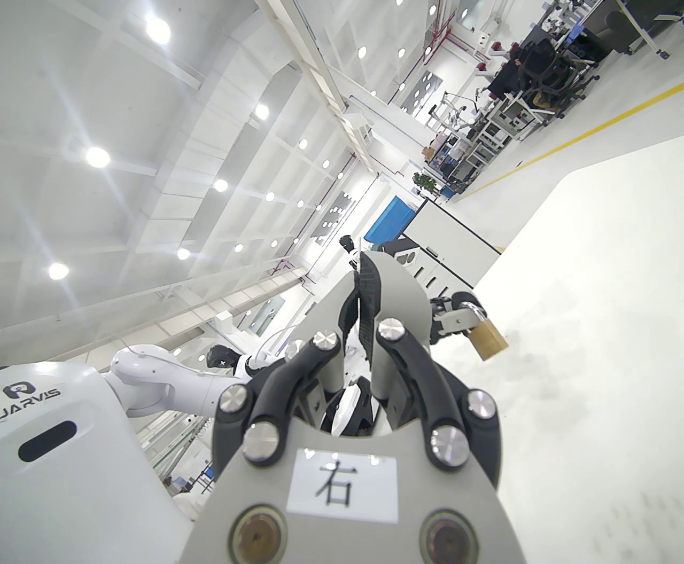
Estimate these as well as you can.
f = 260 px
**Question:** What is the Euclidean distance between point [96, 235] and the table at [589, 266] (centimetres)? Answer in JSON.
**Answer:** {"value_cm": 420.2}

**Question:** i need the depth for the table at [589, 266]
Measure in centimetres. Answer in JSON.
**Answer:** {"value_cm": 30.6}

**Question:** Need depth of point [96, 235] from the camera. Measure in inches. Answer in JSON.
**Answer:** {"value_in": 112.3}

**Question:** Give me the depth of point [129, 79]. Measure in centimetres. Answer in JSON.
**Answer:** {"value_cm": 224.6}

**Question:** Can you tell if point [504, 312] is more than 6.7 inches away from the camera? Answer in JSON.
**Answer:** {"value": true}

